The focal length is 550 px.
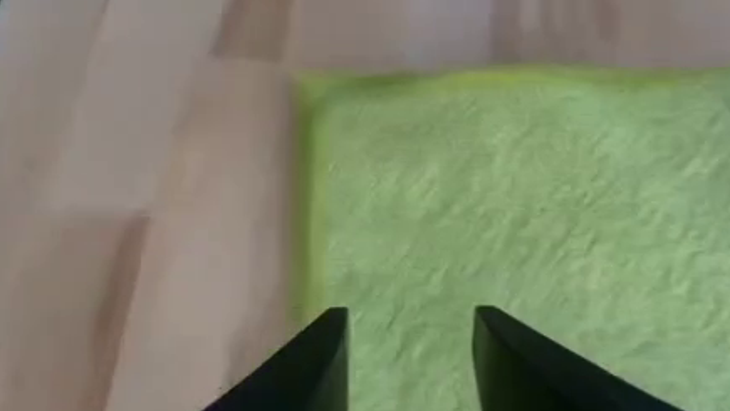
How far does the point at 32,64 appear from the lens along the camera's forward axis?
237 millimetres

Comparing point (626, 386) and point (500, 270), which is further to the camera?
point (500, 270)

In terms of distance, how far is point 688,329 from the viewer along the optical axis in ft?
0.558

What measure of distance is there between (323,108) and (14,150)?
12.7 cm

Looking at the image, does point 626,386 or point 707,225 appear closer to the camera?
point 626,386

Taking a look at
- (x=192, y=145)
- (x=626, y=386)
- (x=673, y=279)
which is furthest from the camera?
(x=192, y=145)

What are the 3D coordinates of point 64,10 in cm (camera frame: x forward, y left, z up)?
(24.7, 13.5, 8.7)

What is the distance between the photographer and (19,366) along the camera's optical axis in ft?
0.604

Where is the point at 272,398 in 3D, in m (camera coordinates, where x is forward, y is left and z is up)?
(0.067, 0.012, -0.024)

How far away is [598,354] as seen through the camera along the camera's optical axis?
16.9cm

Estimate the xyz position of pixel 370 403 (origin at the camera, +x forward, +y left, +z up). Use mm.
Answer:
(169, -2, -63)

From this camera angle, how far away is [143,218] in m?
0.204

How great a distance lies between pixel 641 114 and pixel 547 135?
3.5 cm

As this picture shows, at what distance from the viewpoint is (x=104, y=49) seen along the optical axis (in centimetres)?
23.7

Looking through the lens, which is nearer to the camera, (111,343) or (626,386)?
(626,386)

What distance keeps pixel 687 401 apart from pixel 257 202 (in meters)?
0.156

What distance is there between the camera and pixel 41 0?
250mm

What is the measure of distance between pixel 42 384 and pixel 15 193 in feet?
0.254

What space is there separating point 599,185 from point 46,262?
0.203 metres

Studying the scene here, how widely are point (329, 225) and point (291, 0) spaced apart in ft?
0.349

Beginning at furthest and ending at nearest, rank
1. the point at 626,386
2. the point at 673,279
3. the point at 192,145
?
the point at 192,145
the point at 673,279
the point at 626,386

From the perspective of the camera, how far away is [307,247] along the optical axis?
0.636 feet

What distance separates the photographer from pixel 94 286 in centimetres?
19.4
